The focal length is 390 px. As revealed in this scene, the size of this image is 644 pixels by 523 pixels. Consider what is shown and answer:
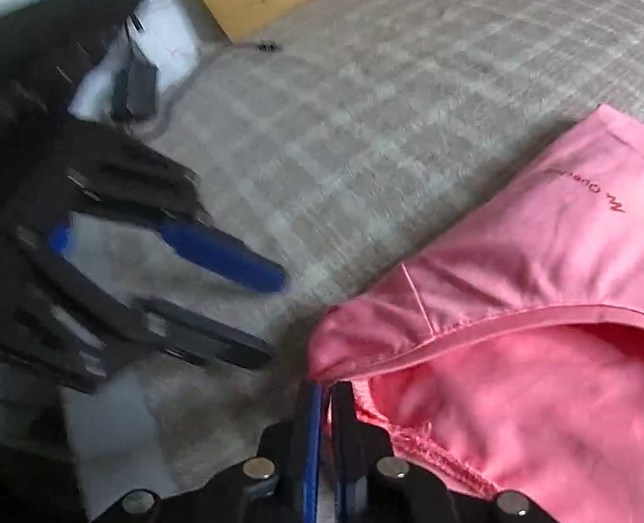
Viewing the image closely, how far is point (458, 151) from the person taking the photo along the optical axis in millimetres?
211

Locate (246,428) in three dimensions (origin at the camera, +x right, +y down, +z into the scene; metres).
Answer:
(-0.036, 0.078, 0.169)

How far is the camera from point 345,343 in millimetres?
139

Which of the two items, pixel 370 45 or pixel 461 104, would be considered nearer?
pixel 461 104

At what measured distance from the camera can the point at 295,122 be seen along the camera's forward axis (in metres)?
0.286

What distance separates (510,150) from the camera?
19.8 cm

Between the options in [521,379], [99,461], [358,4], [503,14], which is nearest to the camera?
[521,379]

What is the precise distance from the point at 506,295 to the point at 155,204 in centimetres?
13.9

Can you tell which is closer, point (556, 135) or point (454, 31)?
point (556, 135)

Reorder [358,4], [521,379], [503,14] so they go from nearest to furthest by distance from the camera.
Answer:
[521,379] < [503,14] < [358,4]

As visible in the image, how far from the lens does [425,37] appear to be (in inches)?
11.59

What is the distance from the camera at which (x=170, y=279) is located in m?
0.244

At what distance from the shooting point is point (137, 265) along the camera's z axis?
0.875 ft

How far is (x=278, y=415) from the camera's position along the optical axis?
0.166 m

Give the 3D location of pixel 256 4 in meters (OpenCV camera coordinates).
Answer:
(-0.080, -0.317, 0.401)

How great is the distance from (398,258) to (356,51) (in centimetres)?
23.0

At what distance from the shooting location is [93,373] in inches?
4.43

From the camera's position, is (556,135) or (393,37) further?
(393,37)

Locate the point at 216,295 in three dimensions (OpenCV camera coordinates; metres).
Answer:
(-0.061, 0.019, 0.220)

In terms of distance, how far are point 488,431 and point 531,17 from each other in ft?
1.148

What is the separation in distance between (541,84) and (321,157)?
163 millimetres

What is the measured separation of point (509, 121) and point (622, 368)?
16.0cm

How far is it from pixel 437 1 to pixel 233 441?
0.429 metres
